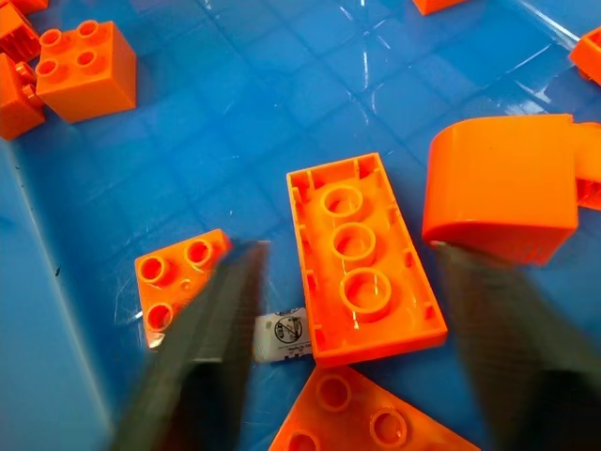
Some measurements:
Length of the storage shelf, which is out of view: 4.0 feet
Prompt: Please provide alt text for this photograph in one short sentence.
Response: Several orange plastic toy bricks lie on a shiny blue surface.

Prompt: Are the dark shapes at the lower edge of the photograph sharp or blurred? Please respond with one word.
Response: Blurred

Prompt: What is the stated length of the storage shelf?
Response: 4.0 feet

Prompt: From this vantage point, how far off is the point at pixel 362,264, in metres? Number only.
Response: 0.10

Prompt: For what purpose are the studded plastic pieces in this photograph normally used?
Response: Building toy structures

